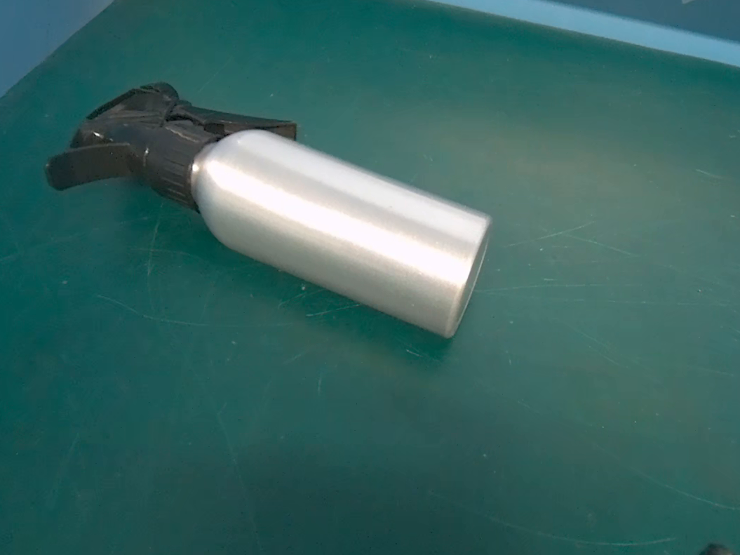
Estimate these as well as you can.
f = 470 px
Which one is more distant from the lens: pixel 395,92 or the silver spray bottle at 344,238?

pixel 395,92

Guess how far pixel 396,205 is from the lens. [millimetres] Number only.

166

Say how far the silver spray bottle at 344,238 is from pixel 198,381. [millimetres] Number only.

71

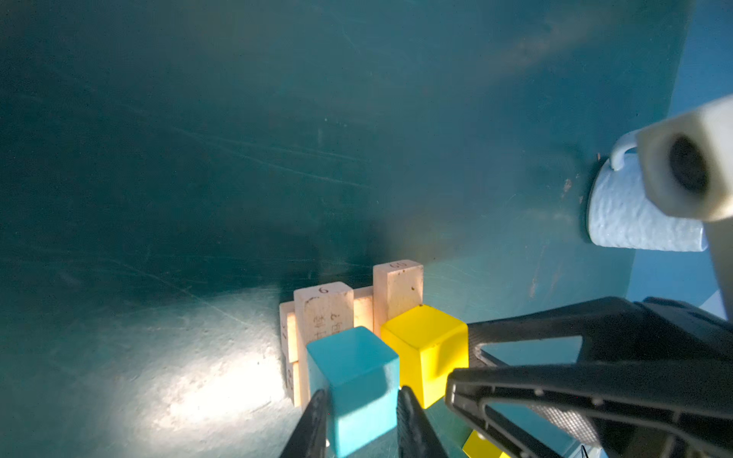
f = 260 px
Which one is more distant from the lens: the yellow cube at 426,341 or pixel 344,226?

pixel 344,226

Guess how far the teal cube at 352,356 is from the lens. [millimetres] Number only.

102

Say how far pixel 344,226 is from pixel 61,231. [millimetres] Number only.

108

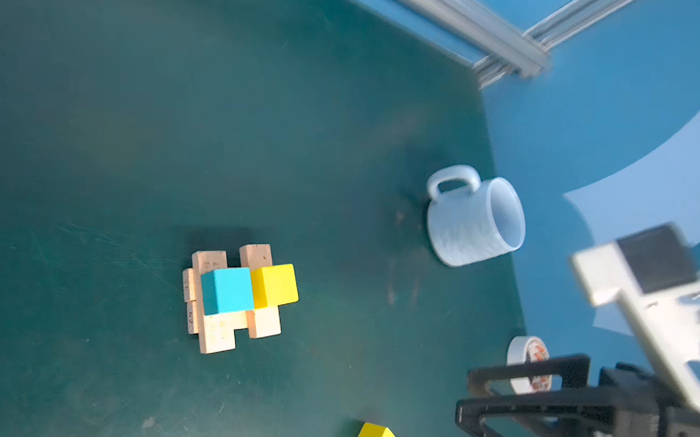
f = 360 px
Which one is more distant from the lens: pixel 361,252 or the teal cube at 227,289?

pixel 361,252

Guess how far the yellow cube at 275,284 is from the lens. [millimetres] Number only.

265

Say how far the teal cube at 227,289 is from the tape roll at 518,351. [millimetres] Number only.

522

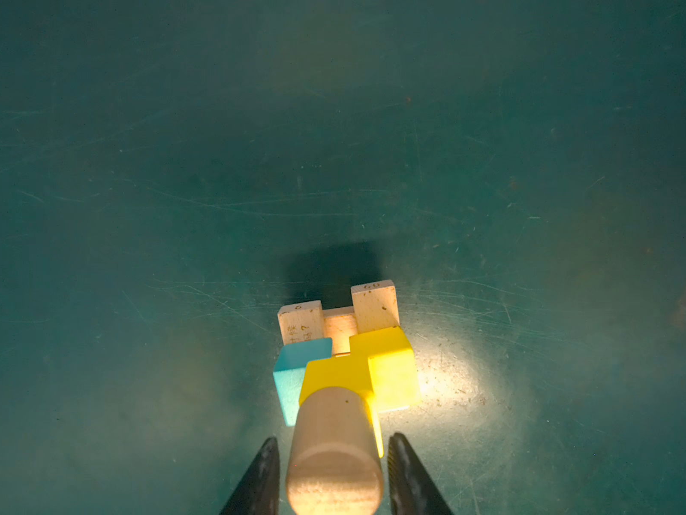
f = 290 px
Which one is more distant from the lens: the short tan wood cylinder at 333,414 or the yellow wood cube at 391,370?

yellow wood cube

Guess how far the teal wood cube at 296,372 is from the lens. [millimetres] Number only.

137

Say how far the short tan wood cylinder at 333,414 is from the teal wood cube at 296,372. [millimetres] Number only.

55

